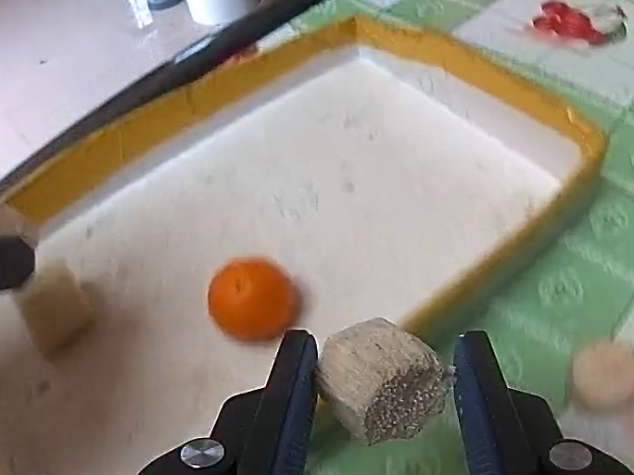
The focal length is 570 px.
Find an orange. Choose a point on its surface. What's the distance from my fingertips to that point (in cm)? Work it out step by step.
Where the fingertips would meet: pixel (382, 356), depth: about 12.9 cm
Orange: pixel (251, 298), depth: about 21.5 cm
Forward = object depth - fingertip depth = 21.5 - 12.9 = 8.6 cm
Right of the fingertips: about -5.0 cm
Down from the fingertips: about 0.2 cm
Straight-line distance = sqrt(forward^2 + right^2 + down^2) = sqrt(8.6^2 + (-5.0)^2 + 0.2^2) = 9.9 cm
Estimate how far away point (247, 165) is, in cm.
30.2
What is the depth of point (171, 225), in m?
0.277
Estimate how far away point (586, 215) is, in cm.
26.4
